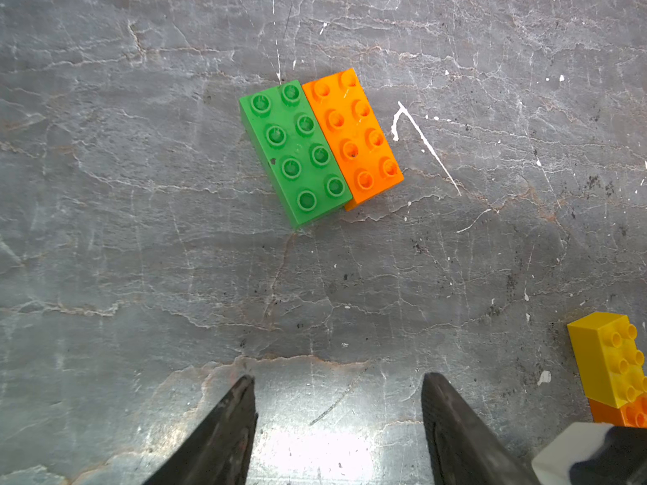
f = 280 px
(1) If only the left half of the picture were kept, would the orange brick located at 637,414 be cropped out?
Solution: yes
(2) With y measured upward from the image's bottom edge, is the y of the yellow lego brick located at 609,357 greater than the y of the green brick located at 282,127?
Solution: no
(3) After rotating the image a quarter turn to the right, would the green brick located at 282,127 sit above or below the orange brick located at 637,414?
Solution: above
(4) Would turning the camera left reduce the error in centring the yellow lego brick located at 609,357?
Solution: no
(5) If a pointer landed on the yellow lego brick located at 609,357 when it was meant for the green brick located at 282,127, which direction would correct it, right or left?
Solution: left
